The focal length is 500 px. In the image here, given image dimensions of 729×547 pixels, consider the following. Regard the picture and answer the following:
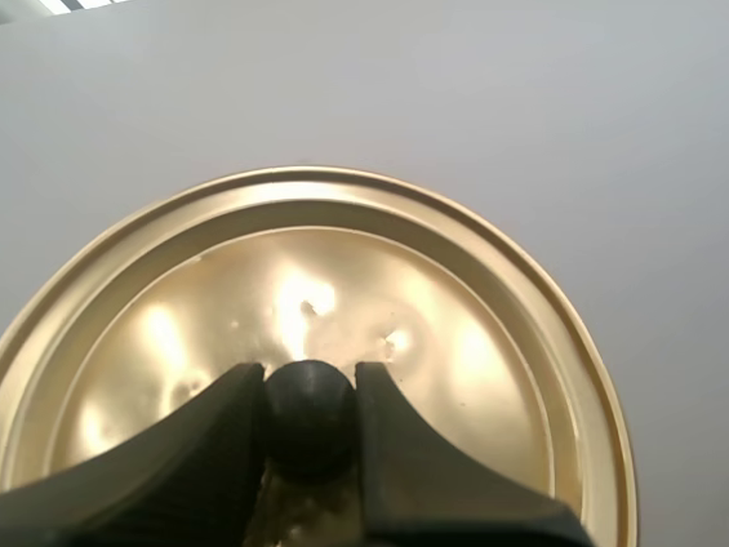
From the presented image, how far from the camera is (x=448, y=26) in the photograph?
14.40 inches

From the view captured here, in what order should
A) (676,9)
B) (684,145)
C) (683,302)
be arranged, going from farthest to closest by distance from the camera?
1. (676,9)
2. (684,145)
3. (683,302)

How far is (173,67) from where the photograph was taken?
375mm

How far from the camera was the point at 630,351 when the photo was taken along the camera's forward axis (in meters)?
0.261

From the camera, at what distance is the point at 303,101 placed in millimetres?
350

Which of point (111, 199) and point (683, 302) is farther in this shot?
point (111, 199)

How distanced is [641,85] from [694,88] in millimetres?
33

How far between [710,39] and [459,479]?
1.317 ft

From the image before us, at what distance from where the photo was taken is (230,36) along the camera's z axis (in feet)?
1.253

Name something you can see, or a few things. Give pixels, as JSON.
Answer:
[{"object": "golden lid", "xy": [484, 339]}]

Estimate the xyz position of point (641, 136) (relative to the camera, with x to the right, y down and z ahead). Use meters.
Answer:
(0.176, -0.087, 0.313)

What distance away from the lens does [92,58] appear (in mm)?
387

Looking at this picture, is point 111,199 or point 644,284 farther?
point 111,199

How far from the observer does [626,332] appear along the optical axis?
26.4 centimetres

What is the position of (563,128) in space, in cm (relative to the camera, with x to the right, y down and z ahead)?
(12.9, -9.4, 32.1)

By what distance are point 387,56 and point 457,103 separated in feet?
0.220

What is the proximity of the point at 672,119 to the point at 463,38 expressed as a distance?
0.497 ft

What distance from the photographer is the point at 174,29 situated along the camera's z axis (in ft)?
1.282
